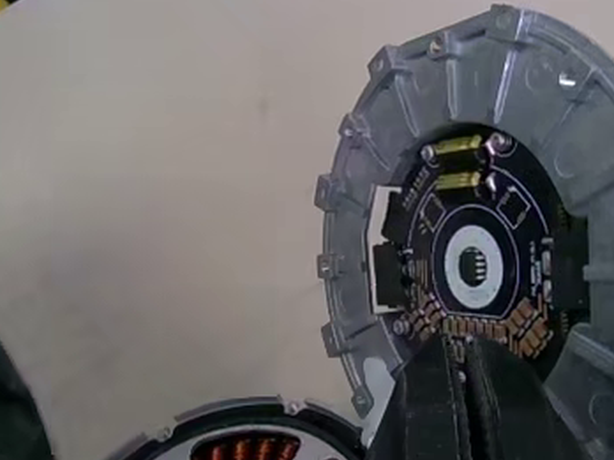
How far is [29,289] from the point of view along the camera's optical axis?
0.934 ft

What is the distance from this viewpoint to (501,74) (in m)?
0.103

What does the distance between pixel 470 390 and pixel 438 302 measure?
0.133 ft

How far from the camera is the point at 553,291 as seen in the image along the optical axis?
0.327ft

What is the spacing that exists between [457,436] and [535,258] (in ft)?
0.132

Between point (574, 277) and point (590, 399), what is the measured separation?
0.69 inches

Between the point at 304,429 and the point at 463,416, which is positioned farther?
the point at 304,429

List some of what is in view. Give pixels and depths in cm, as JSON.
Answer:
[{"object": "lid", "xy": [602, 205], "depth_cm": 9.2}]

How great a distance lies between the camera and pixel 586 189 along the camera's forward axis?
94mm

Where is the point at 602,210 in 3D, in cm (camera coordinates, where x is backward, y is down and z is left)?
(-9.2, -0.3, -4.1)

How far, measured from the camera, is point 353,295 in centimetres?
13.4

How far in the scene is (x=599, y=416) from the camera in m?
0.090

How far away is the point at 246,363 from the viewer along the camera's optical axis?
8.03 inches

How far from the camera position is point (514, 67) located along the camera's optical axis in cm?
10.1

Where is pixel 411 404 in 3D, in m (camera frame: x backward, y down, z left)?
(-0.077, 0.020, -0.012)

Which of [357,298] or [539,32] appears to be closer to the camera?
[539,32]

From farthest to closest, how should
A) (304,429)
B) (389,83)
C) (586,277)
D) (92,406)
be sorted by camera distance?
(92,406)
(304,429)
(389,83)
(586,277)

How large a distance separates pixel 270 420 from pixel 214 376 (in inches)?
2.12
